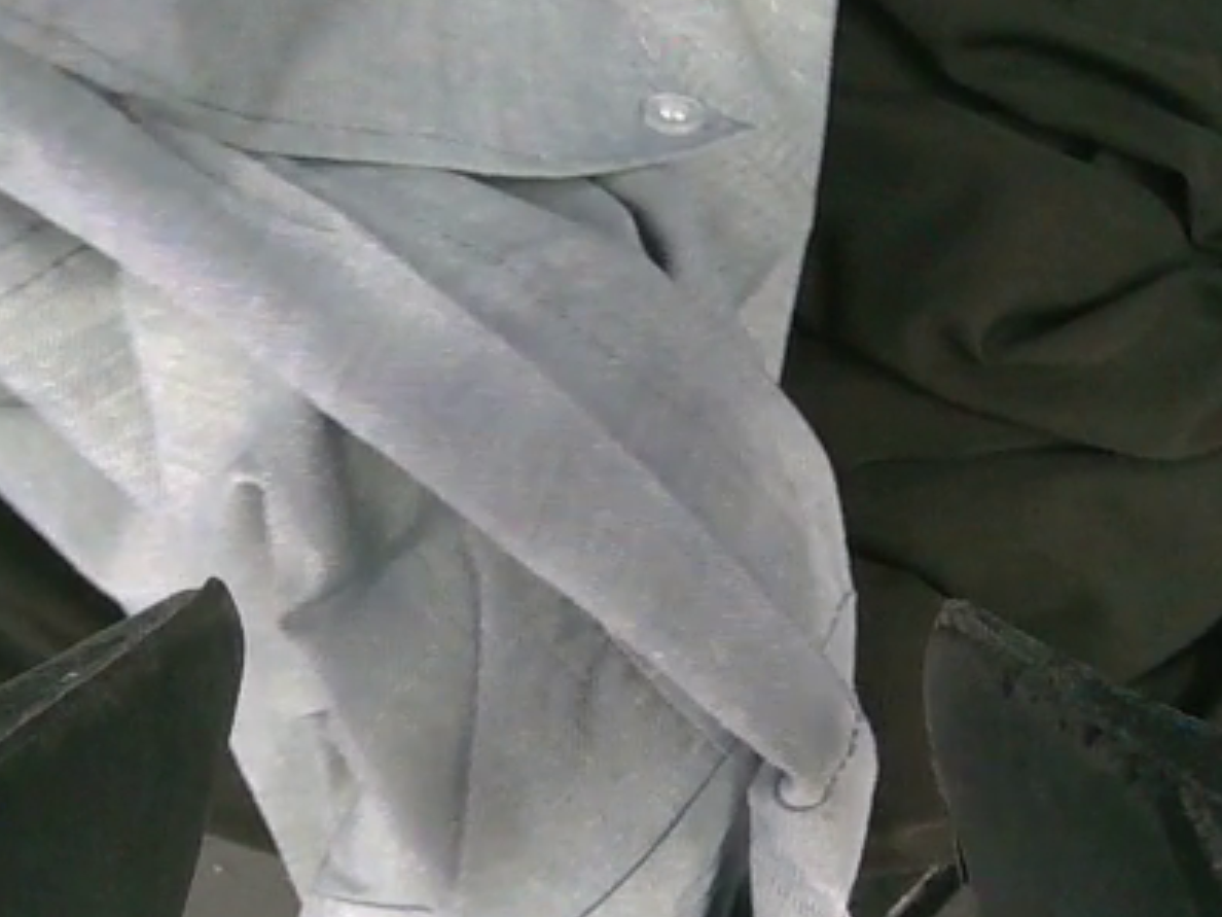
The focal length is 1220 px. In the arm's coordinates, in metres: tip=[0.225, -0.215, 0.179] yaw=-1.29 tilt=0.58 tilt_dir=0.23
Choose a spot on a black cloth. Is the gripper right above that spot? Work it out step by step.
Black cloth: pixel (1106, 180)
Where the gripper would land: (572, 576)
Gap right in the picture: about 0.114 m
Gap up in the picture: about 0.046 m
Picture right, in the arm's axes = (cos(yaw), sin(yaw)) = (cos(-1.29), sin(-1.29)) = (0.277, -0.961)
Picture up, in the arm's axes = (-sin(yaw), cos(yaw)) = (0.961, 0.277)
Move = gap right * picture right + gap up * picture up = 0.114 * (0.277, -0.961) + 0.046 * (0.961, 0.277) = (0.076, -0.097) m
Goal = tip + move = (0.225, -0.215) + (0.076, -0.097) = (0.301, -0.312) m
Length of the move = sqrt(0.076^2 + (-0.097)^2) = 0.123 m
Lined up (within 0.02 m)? 0.123 >= 0.02, so no
